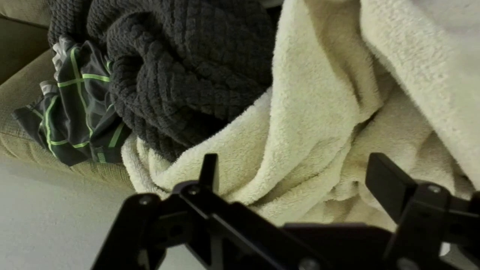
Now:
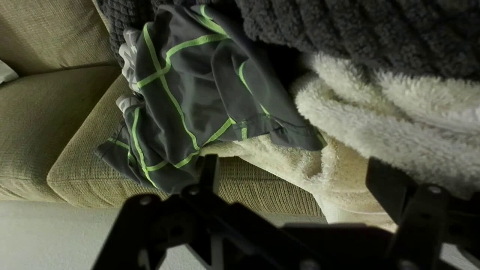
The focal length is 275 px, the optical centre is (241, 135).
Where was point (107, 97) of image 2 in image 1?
[35, 64]
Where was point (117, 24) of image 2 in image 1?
[57, 28]
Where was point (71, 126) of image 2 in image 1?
out of view
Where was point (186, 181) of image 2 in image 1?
[79, 158]
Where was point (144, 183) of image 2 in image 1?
[47, 150]
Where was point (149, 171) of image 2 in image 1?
[52, 144]
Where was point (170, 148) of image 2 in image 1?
[72, 133]
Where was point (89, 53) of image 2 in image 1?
[31, 14]
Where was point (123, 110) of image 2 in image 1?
[44, 92]
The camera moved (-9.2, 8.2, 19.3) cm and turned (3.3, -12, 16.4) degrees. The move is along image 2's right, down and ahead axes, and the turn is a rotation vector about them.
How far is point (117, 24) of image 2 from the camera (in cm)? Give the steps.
In image 1: (57, 28)
Lens distortion: small
Corrected for the turn = (57, 28) rotated by (-3.3, 12, -16.4) degrees = (116, 98)
Parallax in y = 98 − 24 = 74 px
Pixels from centre = 98 − 135 = -37 px
Depth = (focal length × move down − pixels from centre × move ahead) ÷ parallax = (275 × 8.2 − (-37) × 19.3) ÷ 74 = (2255 − (-714.1)) ÷ 74 = 2969.1 ÷ 74 = 40.1 cm
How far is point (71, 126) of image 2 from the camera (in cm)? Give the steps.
In image 1: out of view, so can't triangulate
Depth ≈ 61.3 cm
